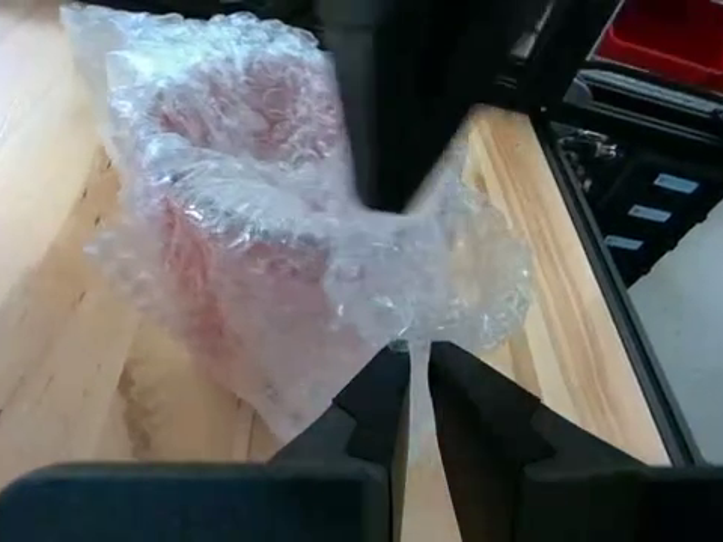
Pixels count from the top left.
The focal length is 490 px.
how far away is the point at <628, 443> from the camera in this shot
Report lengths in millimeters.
237

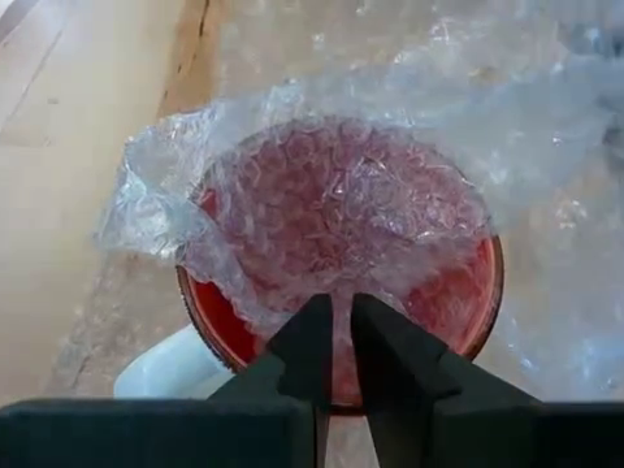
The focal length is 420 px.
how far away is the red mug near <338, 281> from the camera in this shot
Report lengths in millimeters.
118

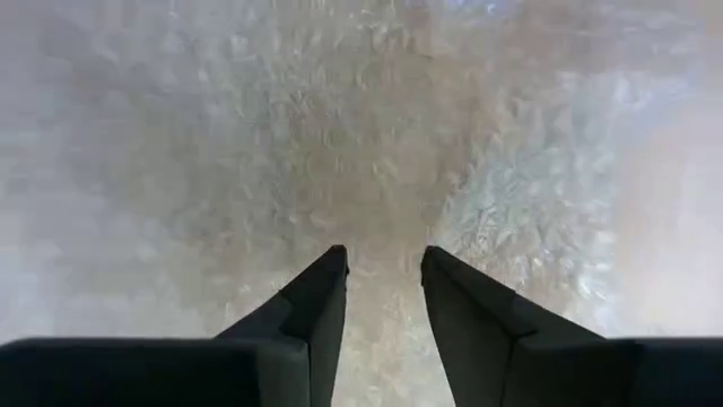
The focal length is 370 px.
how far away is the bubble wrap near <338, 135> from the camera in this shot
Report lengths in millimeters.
111

